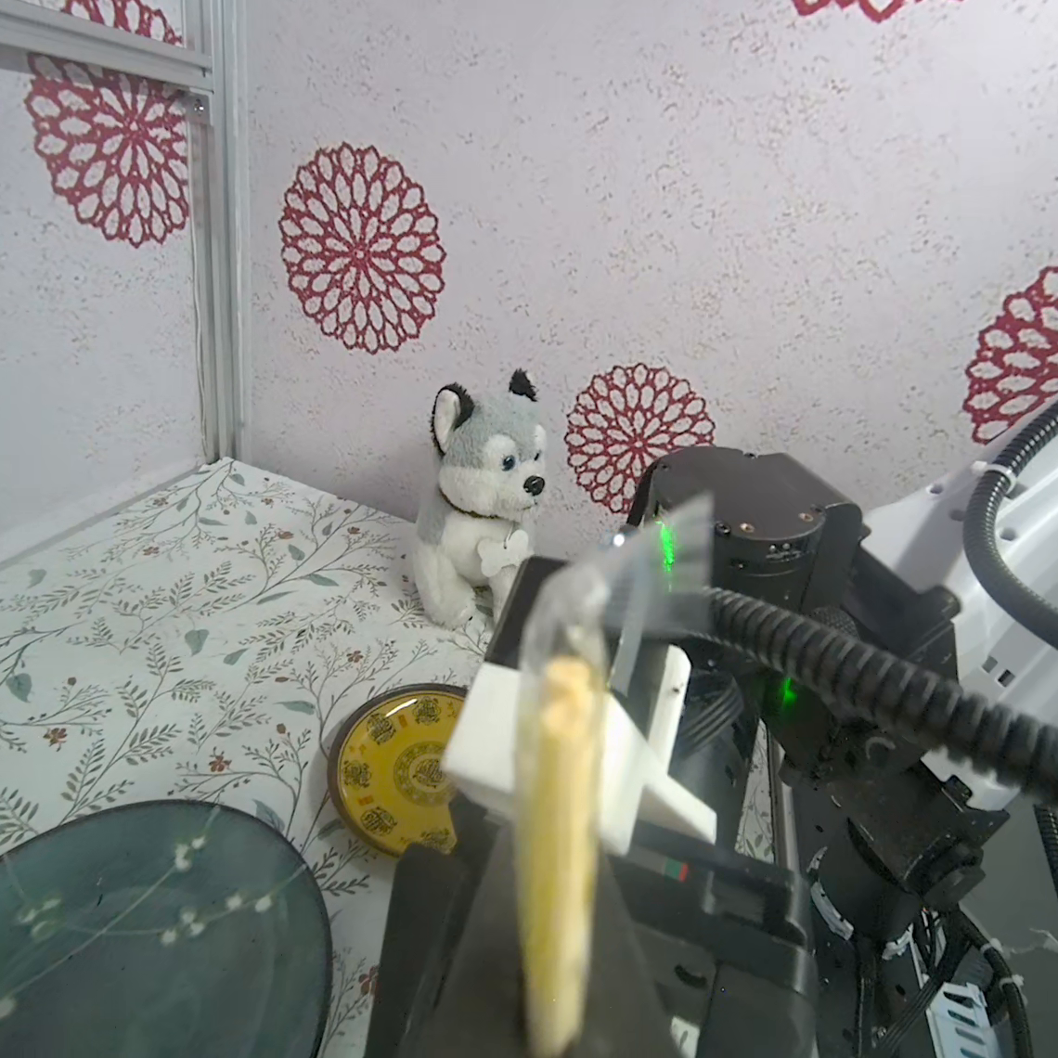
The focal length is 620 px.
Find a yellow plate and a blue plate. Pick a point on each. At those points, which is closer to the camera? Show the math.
Yellow plate: pixel (392, 791), depth ≈ 46.0 cm
Blue plate: pixel (137, 937), depth ≈ 33.4 cm
Compare the depths: 33.4 < 46.0
Answer: blue plate
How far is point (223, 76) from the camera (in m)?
0.670
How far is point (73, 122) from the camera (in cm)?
56.6
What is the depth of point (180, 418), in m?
0.775
